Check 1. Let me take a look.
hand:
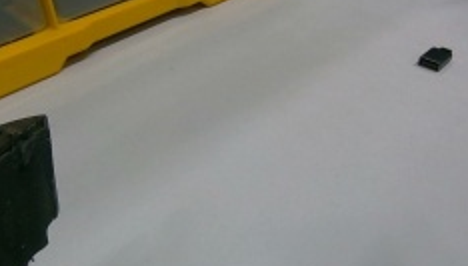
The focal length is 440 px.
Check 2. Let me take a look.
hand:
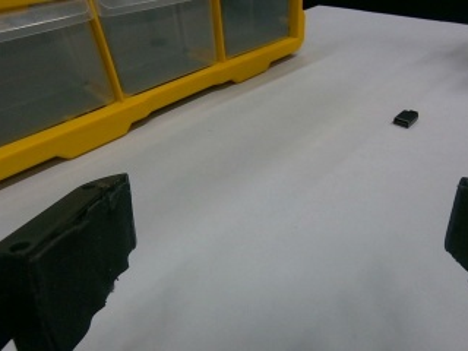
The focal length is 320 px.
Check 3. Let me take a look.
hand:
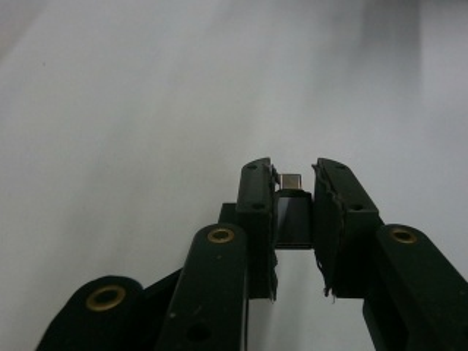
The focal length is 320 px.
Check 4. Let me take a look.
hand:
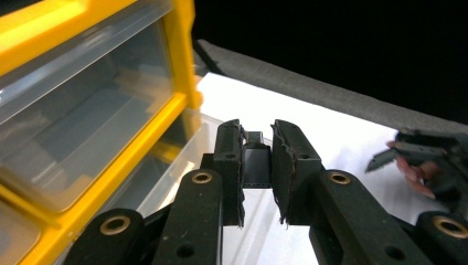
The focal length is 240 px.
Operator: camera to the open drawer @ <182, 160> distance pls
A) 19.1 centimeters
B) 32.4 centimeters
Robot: A) 19.1 centimeters
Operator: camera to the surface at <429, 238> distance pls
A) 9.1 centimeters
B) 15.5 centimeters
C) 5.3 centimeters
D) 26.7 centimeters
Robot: C) 5.3 centimeters
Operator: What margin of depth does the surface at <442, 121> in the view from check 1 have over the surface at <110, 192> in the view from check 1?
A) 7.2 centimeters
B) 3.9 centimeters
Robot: B) 3.9 centimeters
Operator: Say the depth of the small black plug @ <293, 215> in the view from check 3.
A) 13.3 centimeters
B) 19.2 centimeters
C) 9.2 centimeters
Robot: C) 9.2 centimeters
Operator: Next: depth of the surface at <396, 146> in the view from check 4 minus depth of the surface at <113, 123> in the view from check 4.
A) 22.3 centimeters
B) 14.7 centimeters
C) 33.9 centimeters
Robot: B) 14.7 centimeters
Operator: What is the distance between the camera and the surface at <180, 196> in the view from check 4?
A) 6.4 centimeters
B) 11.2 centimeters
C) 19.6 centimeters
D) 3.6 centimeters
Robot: A) 6.4 centimeters
